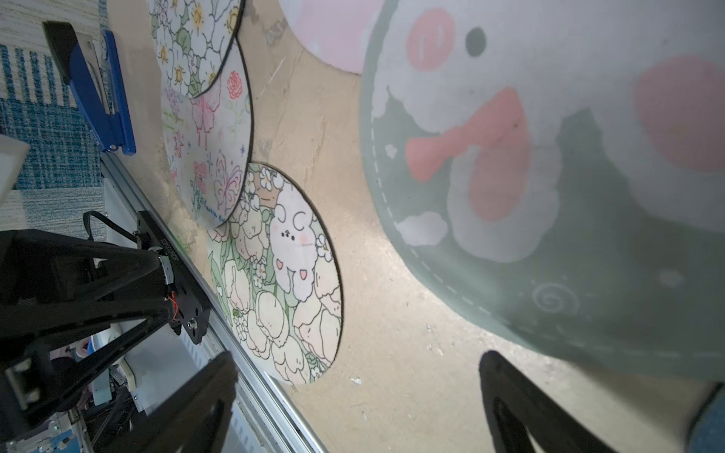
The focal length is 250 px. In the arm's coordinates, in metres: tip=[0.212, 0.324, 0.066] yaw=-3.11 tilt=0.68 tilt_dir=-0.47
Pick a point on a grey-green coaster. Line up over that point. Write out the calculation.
Grey-green coaster: at (549, 196)
Where the gripper would land: (416, 311)
Offset right in the picture ≈ 0.052 m
Offset up in the picture ≈ 0.060 m
Picture right, in the arm's axes = (cos(yaw), sin(yaw)) = (cos(-3.11), sin(-3.11)) = (-1.000, -0.032)
Picture up, in the arm's axes = (-sin(yaw), cos(yaw)) = (0.032, -1.000)
Move = offset right × picture right + offset up × picture up = 0.052 × (-1.000, -0.032) + 0.060 × (0.032, -1.000) = (-0.050, -0.062) m
New position = tip + move = (0.212, 0.324) + (-0.050, -0.062) = (0.162, 0.262) m
Length of the move = √((-0.050)² + (-0.062)²) = 0.080 m
Lined up to begin with (within 0.02 m)? 0.080 ≥ 0.02, so no
